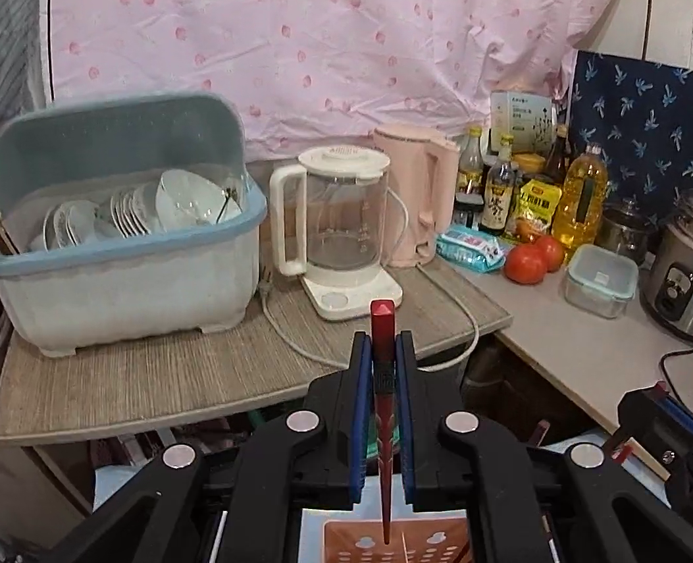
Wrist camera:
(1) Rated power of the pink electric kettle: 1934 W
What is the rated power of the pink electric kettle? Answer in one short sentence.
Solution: The pink electric kettle is rated at 1934 W.
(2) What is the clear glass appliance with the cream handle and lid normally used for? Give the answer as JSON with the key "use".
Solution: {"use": "boiling water"}
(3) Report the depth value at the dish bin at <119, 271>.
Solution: 42.5 cm
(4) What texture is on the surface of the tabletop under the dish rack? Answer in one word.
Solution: Woodgrain
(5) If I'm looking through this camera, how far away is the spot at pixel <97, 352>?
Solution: 49.5 cm
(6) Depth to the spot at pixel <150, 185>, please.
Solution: 59.0 cm
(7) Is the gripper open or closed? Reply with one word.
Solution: Closed
